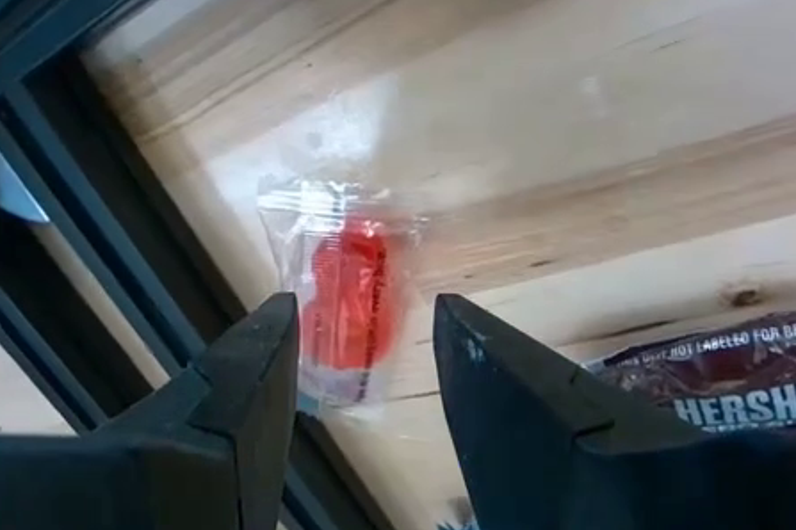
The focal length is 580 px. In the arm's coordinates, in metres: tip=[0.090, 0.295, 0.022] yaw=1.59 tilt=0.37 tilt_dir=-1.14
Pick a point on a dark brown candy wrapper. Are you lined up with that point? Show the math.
Dark brown candy wrapper: at (752, 388)
Going straight down, the gripper lands at: (411, 236)
Error right in the image ~ 0.072 m
Error up in the image ~ -0.014 m
Image right, in the arm's axes = (cos(yaw), sin(yaw)) = (cos(1.59), sin(1.59)) = (-0.019, 1.000)
Image up, in the arm's axes = (-sin(yaw), cos(yaw)) = (-1.000, -0.019)
Move = error right * image right + error up * image up = 0.072 * (-0.019, 1.000) + (-0.014) * (-1.000, -0.019) = (0.013, 0.072) m
New position = tip + move = (0.090, 0.295) + (0.013, 0.072) = (0.103, 0.367) m
Length of the move = sqrt(0.013**2 + 0.072**2) = 0.073 m
Lined up (within 0.02 m)? 0.073 >= 0.02, so no
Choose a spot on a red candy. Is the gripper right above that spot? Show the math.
Red candy: at (348, 306)
Going straight down, the gripper lands at: (411, 236)
Error right in the image ~ -0.013 m
Error up in the image ~ -0.018 m
Image right, in the arm's axes = (cos(yaw), sin(yaw)) = (cos(1.59), sin(1.59)) = (-0.019, 1.000)
Image up, in the arm's axes = (-sin(yaw), cos(yaw)) = (-1.000, -0.019)
Move = error right * image right + error up * image up = -0.013 * (-0.019, 1.000) + (-0.018) * (-1.000, -0.019) = (0.018, -0.013) m
New position = tip + move = (0.090, 0.295) + (0.018, -0.013) = (0.108, 0.282) m
Length of the move = sqrt(0.018**2 + (-0.013)**2) = 0.022 m
Lined up (within 0.02 m)? 0.022 >= 0.02, so no
